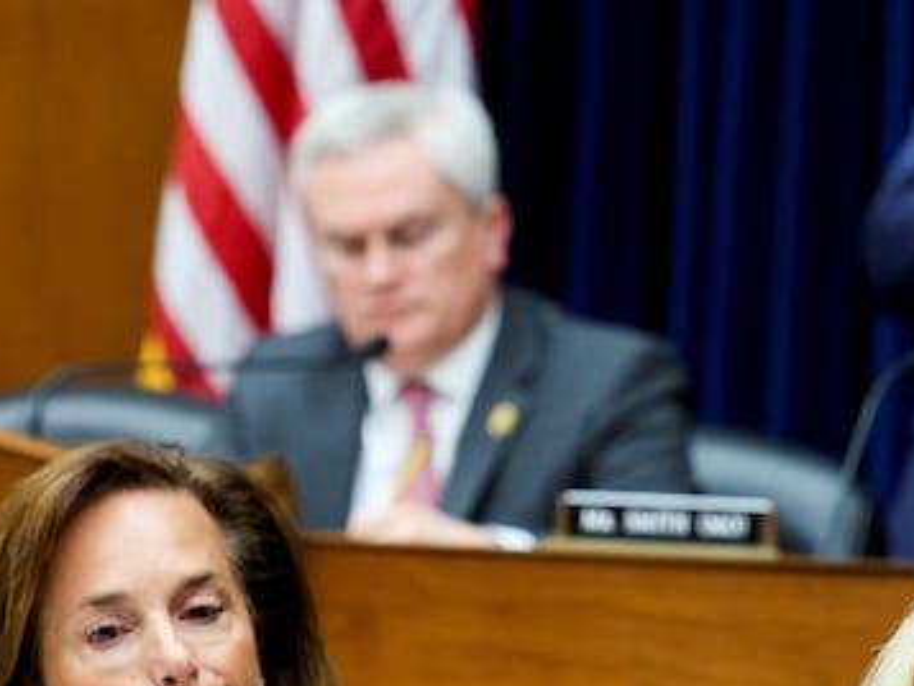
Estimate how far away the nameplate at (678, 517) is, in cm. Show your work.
Opposite edges: (555, 513), (777, 526)
Physical size ≈ 24.0 cm
Apparent size = sqrt((777 - 555)^2 + (526 - 513)^2) = 222 px
Focal length ≈ 5360 px
Depth = focal length * physical size / apparent size = 5360 * 24.0 / 222 = 579.5 cm
